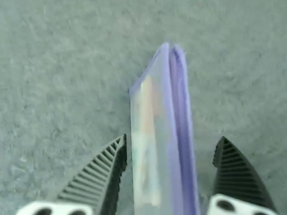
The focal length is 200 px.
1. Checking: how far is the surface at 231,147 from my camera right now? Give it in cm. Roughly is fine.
~11 cm
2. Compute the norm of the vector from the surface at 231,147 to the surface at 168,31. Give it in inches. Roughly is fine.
~11 in
